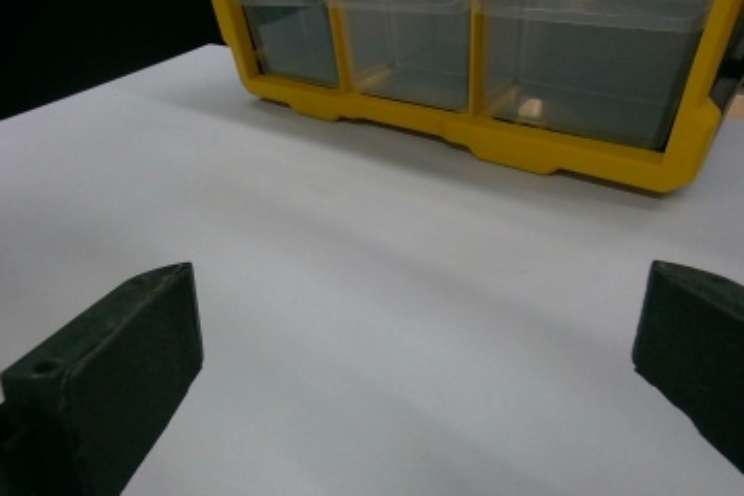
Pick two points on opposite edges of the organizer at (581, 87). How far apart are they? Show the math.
True size ≈ 36.4 cm
Edges: (259, 96), (730, 96)
Size in the image = 730 − 259 = 471 px
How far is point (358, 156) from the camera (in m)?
0.34
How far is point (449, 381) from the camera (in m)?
0.18
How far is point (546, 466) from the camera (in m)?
0.15
